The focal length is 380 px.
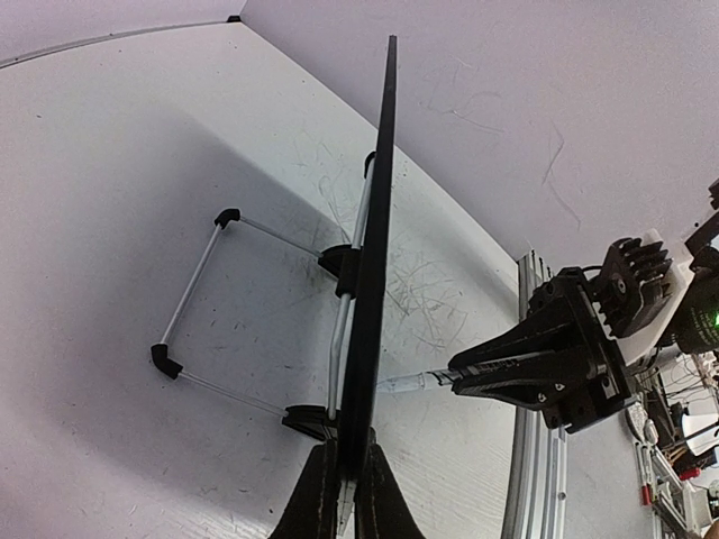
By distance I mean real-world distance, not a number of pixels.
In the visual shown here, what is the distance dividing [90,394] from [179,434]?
6.1cm

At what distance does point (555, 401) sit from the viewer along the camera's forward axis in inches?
8.41

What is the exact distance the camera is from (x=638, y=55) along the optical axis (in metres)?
0.437

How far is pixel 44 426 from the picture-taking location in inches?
6.15

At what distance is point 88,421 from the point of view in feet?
0.574

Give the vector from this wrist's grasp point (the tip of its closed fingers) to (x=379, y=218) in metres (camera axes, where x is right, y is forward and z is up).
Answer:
(0.007, 0.002, 0.063)

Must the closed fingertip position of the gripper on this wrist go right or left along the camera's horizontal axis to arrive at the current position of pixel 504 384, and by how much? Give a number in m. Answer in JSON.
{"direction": "right", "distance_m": 0.089}

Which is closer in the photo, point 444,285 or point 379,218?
point 379,218

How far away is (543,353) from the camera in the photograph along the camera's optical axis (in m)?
0.217

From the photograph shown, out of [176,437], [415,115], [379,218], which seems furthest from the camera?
[415,115]

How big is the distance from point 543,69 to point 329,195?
1.388 feet

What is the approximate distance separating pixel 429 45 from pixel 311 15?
0.734ft

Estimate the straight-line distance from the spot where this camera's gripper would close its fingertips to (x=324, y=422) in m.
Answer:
0.176

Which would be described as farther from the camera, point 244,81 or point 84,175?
point 244,81

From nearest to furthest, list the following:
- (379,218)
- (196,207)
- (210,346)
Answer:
(379,218) → (210,346) → (196,207)

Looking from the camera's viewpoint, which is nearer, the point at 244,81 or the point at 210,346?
the point at 210,346

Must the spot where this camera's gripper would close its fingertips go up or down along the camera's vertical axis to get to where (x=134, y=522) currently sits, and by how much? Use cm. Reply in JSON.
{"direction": "down", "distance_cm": 9.5}

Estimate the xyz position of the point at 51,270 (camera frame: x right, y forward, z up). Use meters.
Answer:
(-0.204, 0.206, -0.005)

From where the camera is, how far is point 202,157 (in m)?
0.354

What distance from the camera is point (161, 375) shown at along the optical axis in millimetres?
220

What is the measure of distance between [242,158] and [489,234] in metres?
0.502

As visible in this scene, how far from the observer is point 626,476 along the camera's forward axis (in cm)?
50.3

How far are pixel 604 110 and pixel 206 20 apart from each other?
71.4 centimetres

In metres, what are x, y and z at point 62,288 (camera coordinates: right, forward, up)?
(-0.193, 0.206, -0.017)

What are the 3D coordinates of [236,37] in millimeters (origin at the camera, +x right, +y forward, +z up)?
(-193, 554, 381)

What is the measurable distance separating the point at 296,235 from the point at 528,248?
0.514 metres

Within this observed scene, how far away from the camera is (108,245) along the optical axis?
0.804 feet
